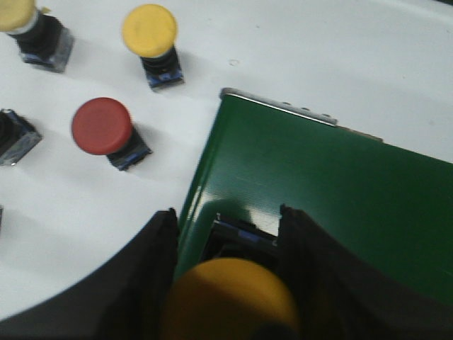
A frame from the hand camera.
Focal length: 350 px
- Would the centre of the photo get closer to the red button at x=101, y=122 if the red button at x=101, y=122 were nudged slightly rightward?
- yes
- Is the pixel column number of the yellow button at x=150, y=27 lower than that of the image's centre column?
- yes
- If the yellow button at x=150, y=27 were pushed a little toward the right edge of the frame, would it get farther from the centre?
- no
